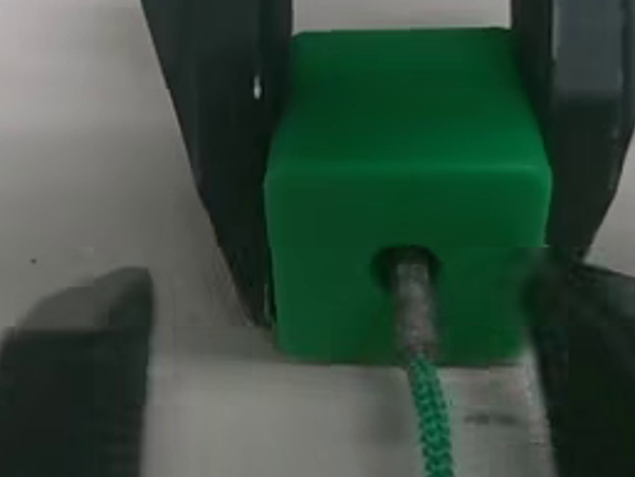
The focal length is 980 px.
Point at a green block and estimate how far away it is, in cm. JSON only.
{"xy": [408, 144], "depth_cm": 10.0}
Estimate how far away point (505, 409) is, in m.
0.11
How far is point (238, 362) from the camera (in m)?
0.12
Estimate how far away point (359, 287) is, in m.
0.11
